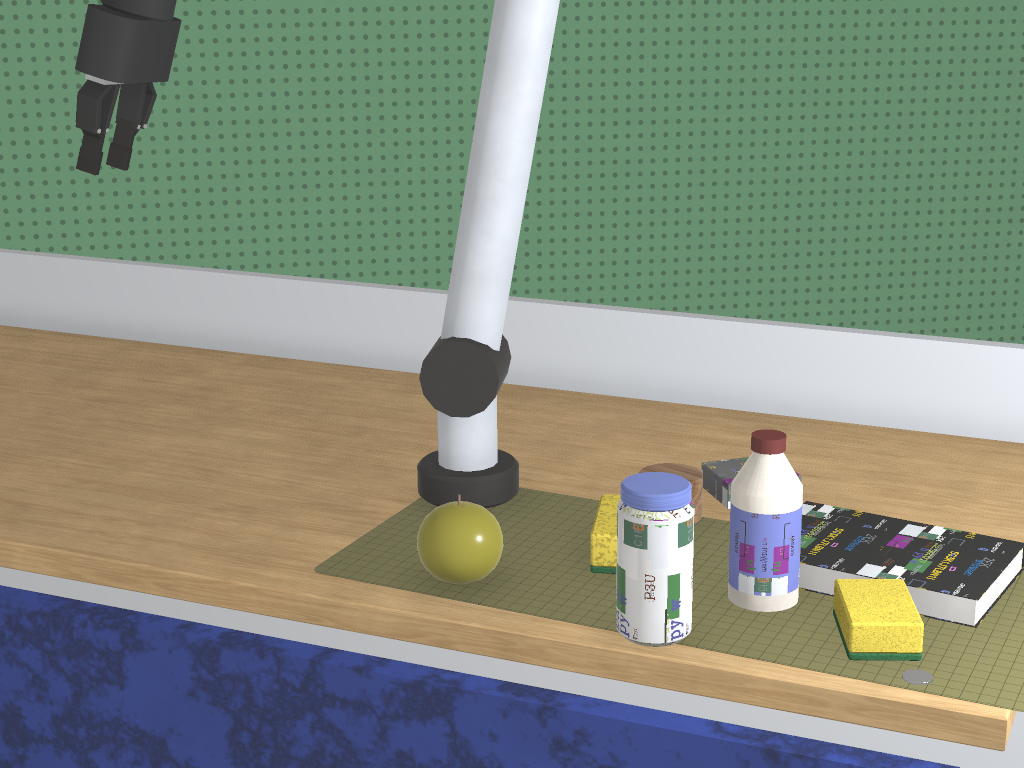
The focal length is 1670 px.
What distance is pixel (976, 159) from the camera at (meters)? Digits only. Answer: 4.09
Estimate, in the real 3D scene, the distance from the bottle at (765, 528) to the sponge at (877, 620). Use meters. Digits only. Answer: 0.13
Report the depth value at the bottle at (765, 528). Use meters. Digits only. Answer: 1.44
Which of the sponge at (877, 620) or pixel (145, 302) is the shorter distance from the camera? Answer: sponge at (877, 620)
Is the gap between the camera and the coin at (917, 677) smaller than 2 m? Answer: Yes.
How far away from the viewer does pixel (273, 190) sit (meters)? Digits only. Answer: 3.84
0.7 m: is the book at (911, 555) farther than that from the camera? Answer: Yes.
